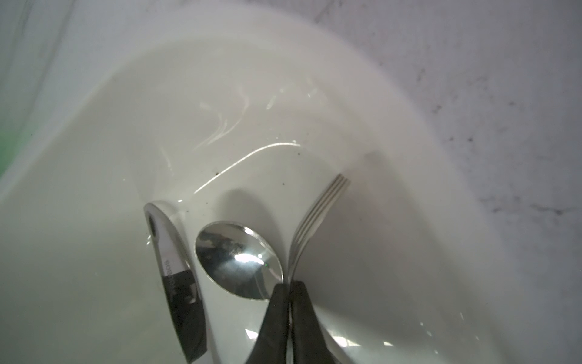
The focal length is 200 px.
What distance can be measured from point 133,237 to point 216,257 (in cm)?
6.2

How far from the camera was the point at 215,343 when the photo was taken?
119 mm

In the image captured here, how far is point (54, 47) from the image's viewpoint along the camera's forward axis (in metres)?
0.158

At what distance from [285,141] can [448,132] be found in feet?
0.207

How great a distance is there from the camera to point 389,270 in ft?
0.278

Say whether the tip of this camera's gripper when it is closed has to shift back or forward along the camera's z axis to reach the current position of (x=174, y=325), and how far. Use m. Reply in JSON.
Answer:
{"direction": "forward", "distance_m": 0.025}

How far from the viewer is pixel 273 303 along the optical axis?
0.078 meters

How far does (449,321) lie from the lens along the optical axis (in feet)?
0.256

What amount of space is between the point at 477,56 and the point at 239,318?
6.07 inches

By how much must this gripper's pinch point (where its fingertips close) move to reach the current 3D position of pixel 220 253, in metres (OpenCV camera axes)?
(-0.034, -0.013, 0.012)

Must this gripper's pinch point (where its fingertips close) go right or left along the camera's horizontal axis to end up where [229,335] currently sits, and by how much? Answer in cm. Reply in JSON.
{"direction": "left", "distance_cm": 3.2}

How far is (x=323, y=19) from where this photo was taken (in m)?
0.090

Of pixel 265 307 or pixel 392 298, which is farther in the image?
pixel 265 307

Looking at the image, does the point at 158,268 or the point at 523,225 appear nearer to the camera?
the point at 523,225

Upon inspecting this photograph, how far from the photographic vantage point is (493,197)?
0.073 metres

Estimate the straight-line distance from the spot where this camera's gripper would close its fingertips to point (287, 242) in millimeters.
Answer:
22

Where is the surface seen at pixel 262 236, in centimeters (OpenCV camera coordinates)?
(-1.2, 2.7, 9.9)

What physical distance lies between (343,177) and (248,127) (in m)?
0.047

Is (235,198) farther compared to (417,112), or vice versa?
(235,198)

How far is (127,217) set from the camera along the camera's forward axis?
4.94 inches

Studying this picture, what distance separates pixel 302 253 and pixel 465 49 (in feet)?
0.323

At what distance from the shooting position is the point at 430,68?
78mm

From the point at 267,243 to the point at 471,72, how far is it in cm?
10.3

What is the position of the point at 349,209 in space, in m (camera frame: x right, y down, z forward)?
(0.026, 0.013, 0.086)

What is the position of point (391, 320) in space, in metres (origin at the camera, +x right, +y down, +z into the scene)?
(0.044, 0.057, 0.086)
